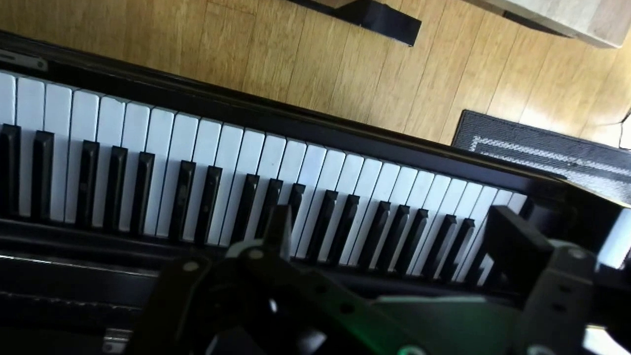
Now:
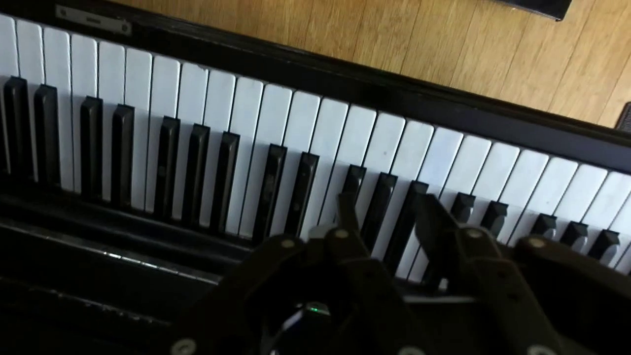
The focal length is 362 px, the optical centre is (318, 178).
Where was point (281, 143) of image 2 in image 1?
[190, 159]
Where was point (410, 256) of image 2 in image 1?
[296, 239]
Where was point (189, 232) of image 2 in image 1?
[110, 238]
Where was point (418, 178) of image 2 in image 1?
[298, 181]
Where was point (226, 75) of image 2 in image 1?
[141, 107]
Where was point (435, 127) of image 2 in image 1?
[307, 144]
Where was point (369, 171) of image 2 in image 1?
[261, 178]
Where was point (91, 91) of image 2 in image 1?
[9, 120]
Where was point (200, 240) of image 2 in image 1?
[121, 243]
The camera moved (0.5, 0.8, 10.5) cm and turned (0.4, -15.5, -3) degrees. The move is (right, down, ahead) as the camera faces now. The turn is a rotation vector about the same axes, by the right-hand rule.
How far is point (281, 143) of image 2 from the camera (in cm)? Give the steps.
Match in image 1: (190, 159)
Lens distortion: small
Corrected for the turn = (190, 159) rotated by (-0.4, 15.5, 3) degrees = (294, 159)
Disparity in y = 159 − 143 = 16 px
Pixels from centre = 159 − 178 = -19 px
Depth = (focal length × move down − pixels from centre × move ahead) ÷ disparity = (362 × 0.8 − (-19) × 10.5) ÷ 16 = (289.6 − (-199.5)) ÷ 16 = 489.1 ÷ 16 = 30.6 cm
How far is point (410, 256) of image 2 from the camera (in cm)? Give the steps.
Match in image 1: (296, 239)
Lens distortion: small
Corrected for the turn = (296, 239) rotated by (-0.4, 15.5, 3) degrees = (392, 244)
Disparity in x = 392 − 410 = -18 px
Pixels from centre = 392 − 318 = 74 px
Depth = (focal length × move right − pixels from centre × move ahead) ÷ disparity = (362 × 0.5 − 74 × 10.5) ÷ (-18) = (181 − 777) ÷ (-18) = -596 ÷ (-18) = 33.1 cm
